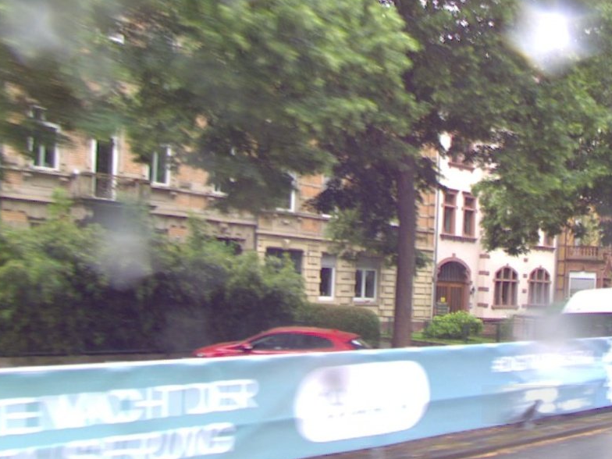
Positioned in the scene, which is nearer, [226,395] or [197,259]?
[226,395]

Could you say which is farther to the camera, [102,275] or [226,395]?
[102,275]

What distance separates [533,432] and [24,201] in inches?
740

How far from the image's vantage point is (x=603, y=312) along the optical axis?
1463 cm

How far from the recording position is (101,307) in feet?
64.6

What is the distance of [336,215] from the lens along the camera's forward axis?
20.4m

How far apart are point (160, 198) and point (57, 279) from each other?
1072 centimetres

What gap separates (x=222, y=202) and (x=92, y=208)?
17237mm

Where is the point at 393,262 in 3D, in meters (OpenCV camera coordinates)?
(2.55, 0.95, 22.69)

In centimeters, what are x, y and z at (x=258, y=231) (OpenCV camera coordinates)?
(-192, 11, 3188)

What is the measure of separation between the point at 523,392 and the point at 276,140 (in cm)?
570

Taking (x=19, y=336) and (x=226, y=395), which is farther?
(x=19, y=336)

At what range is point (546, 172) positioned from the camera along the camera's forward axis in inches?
634

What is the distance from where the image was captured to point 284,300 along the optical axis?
23524 mm

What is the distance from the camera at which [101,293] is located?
19449mm

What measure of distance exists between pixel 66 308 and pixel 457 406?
47.7 feet

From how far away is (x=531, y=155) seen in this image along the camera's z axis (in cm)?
1663

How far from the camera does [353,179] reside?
21.6 m

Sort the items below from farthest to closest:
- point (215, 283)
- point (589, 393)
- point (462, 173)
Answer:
point (462, 173) > point (215, 283) > point (589, 393)

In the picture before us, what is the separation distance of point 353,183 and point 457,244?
22833mm

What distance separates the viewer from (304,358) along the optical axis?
16.7 meters

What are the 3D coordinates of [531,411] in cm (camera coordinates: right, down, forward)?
(206, 160, 692)

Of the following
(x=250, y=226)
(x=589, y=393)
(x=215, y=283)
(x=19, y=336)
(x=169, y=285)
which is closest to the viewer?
(x=589, y=393)
